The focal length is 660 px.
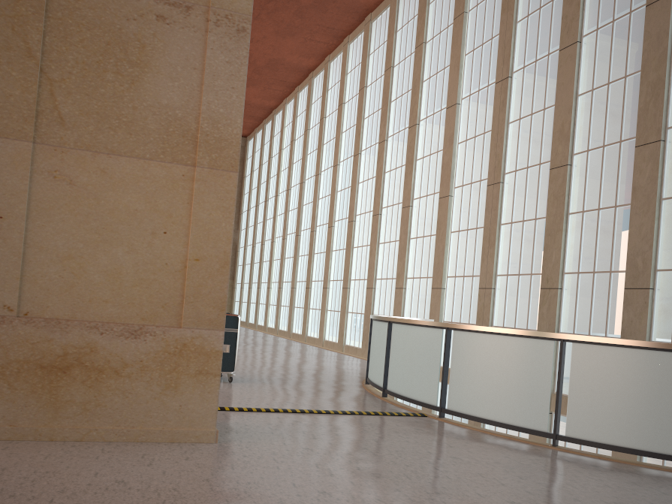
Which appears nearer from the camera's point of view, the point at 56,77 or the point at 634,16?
the point at 56,77

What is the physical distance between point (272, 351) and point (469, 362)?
14495mm

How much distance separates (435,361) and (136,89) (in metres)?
7.21

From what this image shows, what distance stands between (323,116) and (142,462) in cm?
3578

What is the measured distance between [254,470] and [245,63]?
515 cm

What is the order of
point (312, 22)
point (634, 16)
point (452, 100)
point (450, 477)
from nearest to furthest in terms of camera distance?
point (450, 477), point (634, 16), point (452, 100), point (312, 22)

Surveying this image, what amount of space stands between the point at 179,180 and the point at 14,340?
275 cm

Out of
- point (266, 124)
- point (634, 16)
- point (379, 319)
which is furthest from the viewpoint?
point (266, 124)

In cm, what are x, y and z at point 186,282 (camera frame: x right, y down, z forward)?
(-190, 38, 843)

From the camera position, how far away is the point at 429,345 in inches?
498

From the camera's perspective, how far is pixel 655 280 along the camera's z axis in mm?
15683

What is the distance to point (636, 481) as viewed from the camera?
8.28 m

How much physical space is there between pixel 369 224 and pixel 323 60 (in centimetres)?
1480

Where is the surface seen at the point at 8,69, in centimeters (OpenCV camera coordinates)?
(-383, -213, 787)

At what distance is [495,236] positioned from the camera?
22.0 m

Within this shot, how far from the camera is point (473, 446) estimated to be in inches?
382

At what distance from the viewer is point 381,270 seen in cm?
3079

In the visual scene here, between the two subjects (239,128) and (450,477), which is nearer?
(450,477)

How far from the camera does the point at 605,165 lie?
17800mm

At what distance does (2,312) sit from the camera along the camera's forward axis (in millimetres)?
7687

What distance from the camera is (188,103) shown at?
28.2 feet

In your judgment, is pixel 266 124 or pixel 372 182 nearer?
pixel 372 182

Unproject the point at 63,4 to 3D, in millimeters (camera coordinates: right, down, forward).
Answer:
(-3276, -2960, 8146)
